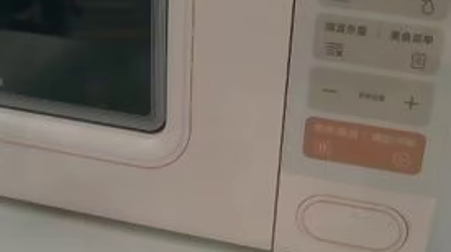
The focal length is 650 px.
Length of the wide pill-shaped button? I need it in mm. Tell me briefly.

It measures roughly 59 millimetres.

